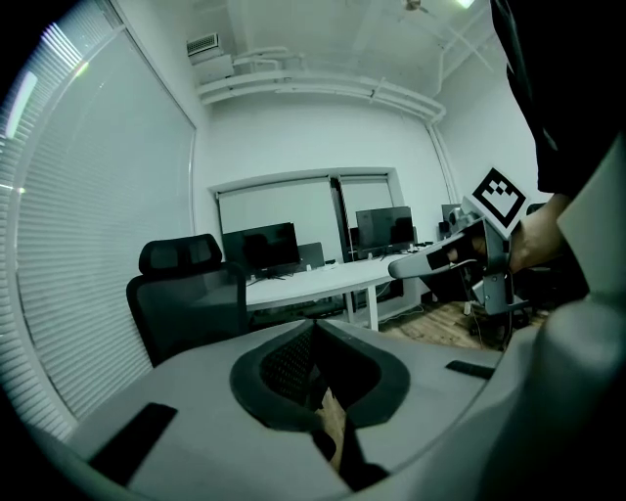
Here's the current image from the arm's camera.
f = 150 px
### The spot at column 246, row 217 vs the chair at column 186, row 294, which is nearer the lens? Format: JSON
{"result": "chair at column 186, row 294"}

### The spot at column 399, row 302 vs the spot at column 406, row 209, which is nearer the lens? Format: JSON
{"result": "spot at column 406, row 209"}

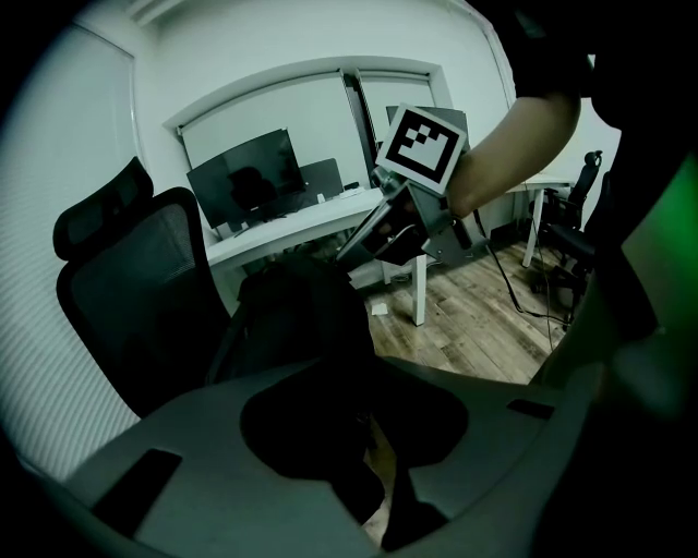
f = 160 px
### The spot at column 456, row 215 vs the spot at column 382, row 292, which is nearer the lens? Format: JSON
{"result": "spot at column 456, row 215"}

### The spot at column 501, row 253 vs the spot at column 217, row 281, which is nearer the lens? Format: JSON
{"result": "spot at column 217, row 281"}

